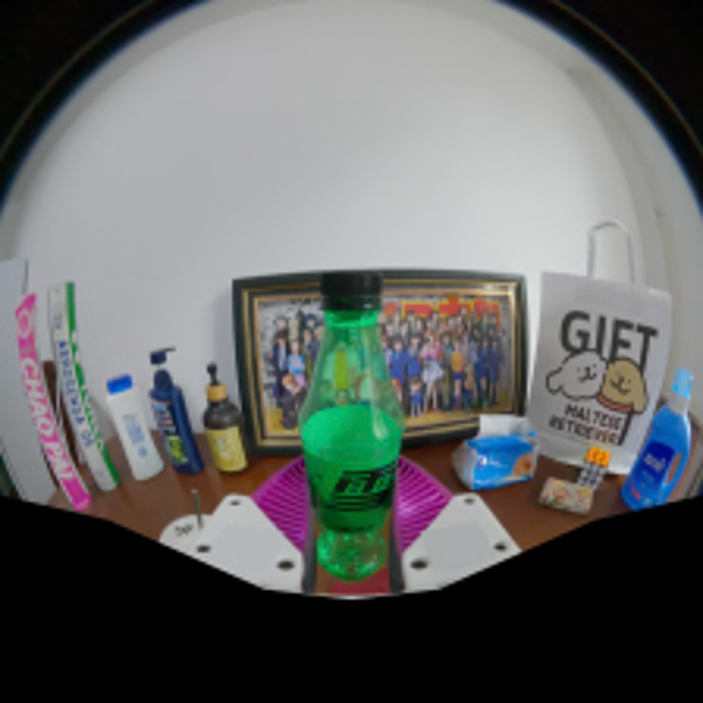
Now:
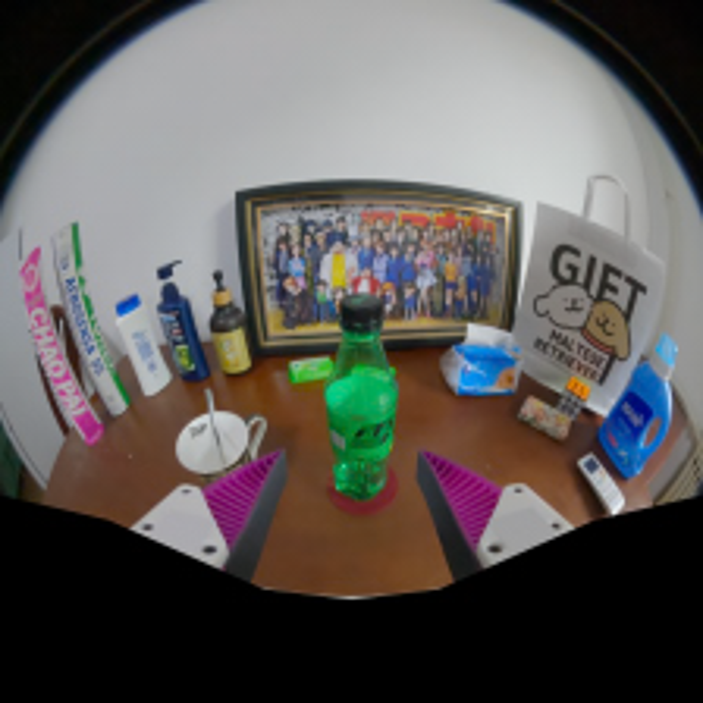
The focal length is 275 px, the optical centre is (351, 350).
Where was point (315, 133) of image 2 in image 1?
[313, 218]
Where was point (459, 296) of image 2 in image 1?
[468, 386]
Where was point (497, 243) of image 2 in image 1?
[503, 324]
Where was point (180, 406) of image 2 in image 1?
[171, 496]
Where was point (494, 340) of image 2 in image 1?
[508, 428]
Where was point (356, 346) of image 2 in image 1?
moved
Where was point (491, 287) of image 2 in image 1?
[500, 371]
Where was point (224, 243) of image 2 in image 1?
[222, 333]
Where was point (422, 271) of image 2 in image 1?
[428, 364]
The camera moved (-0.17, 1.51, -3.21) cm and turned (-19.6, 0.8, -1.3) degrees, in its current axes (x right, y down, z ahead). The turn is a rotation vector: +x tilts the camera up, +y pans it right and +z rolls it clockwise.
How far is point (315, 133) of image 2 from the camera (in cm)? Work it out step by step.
Match in image 1: (313, 218)
Lens distortion: too large to triangulate
Estimated depth ≈ 42.7 cm
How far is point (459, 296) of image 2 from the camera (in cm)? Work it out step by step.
Match in image 1: (468, 386)
Lens distortion: too large to triangulate
Estimated depth ≈ 56.9 cm
